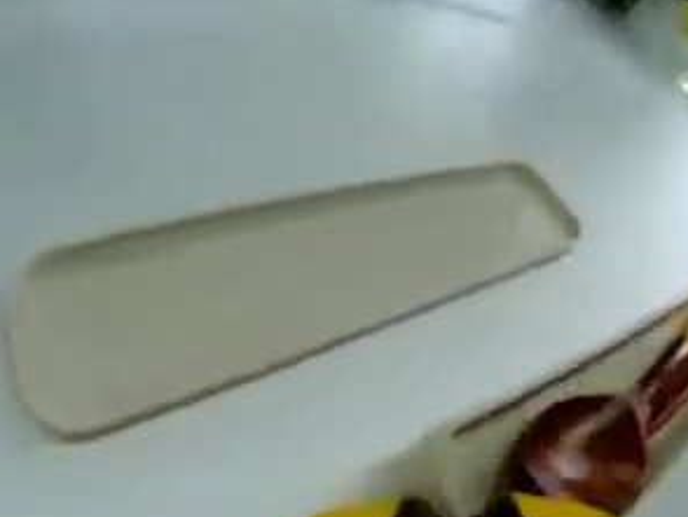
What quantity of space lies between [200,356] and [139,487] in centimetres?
4.1

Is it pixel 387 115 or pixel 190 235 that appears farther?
pixel 387 115

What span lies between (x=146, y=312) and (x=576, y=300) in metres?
0.17

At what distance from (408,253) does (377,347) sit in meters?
0.04

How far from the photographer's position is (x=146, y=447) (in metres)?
0.11

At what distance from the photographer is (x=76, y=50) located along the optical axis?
0.20 meters

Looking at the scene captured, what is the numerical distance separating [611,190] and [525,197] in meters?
0.09

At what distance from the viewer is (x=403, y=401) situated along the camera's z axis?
14.2cm

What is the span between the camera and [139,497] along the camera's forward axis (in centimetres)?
10.2

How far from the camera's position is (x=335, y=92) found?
236mm

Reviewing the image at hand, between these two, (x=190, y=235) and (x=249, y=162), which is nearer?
(x=190, y=235)

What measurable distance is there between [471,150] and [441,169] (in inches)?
1.60

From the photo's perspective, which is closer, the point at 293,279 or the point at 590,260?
the point at 293,279

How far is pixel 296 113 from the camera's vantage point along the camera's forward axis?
215 mm

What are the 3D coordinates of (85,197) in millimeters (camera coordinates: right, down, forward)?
(-90, -21, 151)

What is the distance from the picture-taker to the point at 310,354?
0.467 feet

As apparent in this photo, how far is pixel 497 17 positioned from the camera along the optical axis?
431 millimetres

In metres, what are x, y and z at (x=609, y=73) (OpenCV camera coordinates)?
(0.294, -0.222, 0.477)

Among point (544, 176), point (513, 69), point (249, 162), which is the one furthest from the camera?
point (513, 69)

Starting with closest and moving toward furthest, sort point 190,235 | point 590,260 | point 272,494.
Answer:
point 272,494 → point 190,235 → point 590,260

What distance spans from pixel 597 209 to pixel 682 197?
0.475 ft

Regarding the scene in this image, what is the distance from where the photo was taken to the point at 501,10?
0.46 meters

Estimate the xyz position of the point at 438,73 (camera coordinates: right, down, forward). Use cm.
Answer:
(5.6, -11.8, 29.2)
